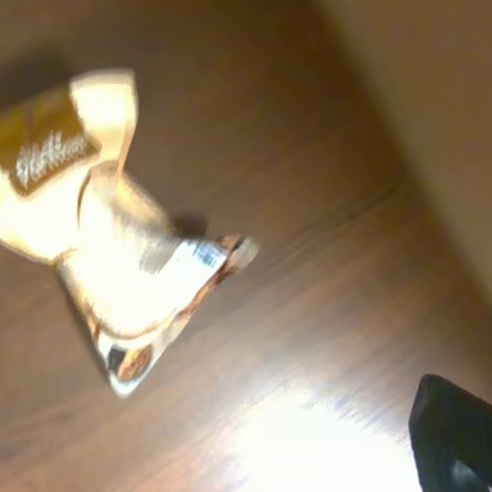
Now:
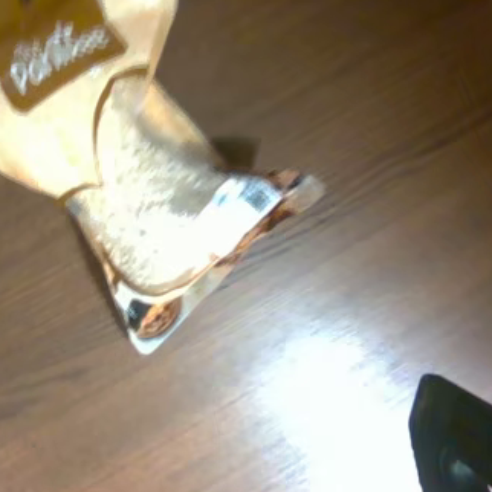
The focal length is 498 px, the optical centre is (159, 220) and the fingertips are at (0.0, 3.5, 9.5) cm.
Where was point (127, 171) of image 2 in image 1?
[105, 240]
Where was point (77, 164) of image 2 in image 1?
[65, 235]
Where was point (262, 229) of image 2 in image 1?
[213, 283]
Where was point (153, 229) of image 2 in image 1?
[126, 285]
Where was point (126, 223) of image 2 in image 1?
[104, 281]
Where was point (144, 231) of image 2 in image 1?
[119, 286]
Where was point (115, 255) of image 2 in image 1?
[97, 309]
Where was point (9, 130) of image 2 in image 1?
[14, 211]
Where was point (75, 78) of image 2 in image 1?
[63, 171]
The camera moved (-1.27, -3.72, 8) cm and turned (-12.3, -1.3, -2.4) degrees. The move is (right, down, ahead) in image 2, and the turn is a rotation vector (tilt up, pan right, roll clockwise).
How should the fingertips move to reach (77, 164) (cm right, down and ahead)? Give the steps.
Match in image 1: (65, 235)
Lens distortion: small
Without the rotation = (65, 235) rotated by (12.3, 1.3, 2.4) degrees = (77, 123)
Shift in y = 123 - 164 = -41 px
Pixels from centre = 123 - 220 = -97 px
Depth = (focal length × move down - pixels from centre × move ahead) / shift = (498 × (-3.72) - (-97) × 8) / (-41) = (-1852.56 - (-776)) / (-41) = -1076.56 / (-41) = 26.3 cm
Right of the camera = (x - centre x) × depth / focal length = (77 - 159) × 26.3 / 498 = -4.3 cm
Down from the camera = (y - centre y) × depth / focal length = (164 - 220) × 26.3 / 498 = -3.0 cm
From the fingertips = (right, down, depth) - fingertips = (-4.3, -3.0, 26.3) - (0.0, 3.5, 9.5) = (-4.3, -6.5, 16.8) cm
Would the fingertips close on that exact spot? no
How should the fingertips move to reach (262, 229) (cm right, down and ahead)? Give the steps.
Match in image 1: (213, 283)
Lens distortion: small
Without the rotation = (213, 283) rotated by (12.3, 1.3, 2.4) degrees = (224, 178)
Shift in y = 178 - 229 = -51 px
Pixels from centre = 178 - 220 = -42 px
Depth = (focal length × move down - pixels from centre × move ahead) / shift = (498 × (-3.72) - (-42) × 8) / (-51) = (-1852.56 - (-336)) / (-51) = -1516.56 / (-51) = 29.7 cm
Right of the camera = (x - centre x) × depth / focal length = (262 - 159) × 29.7 / 498 = 6.1 cm
Down from the camera = (y - centre y) × depth / focal length = (229 - 220) × 29.7 / 498 = 0.5 cm
From the fingertips = (right, down, depth) - fingertips = (6.1, 0.5, 29.7) - (0.0, 3.5, 9.5) = (6.1, -3.0, 20.2) cm
Would the fingertips close on that exact spot? no
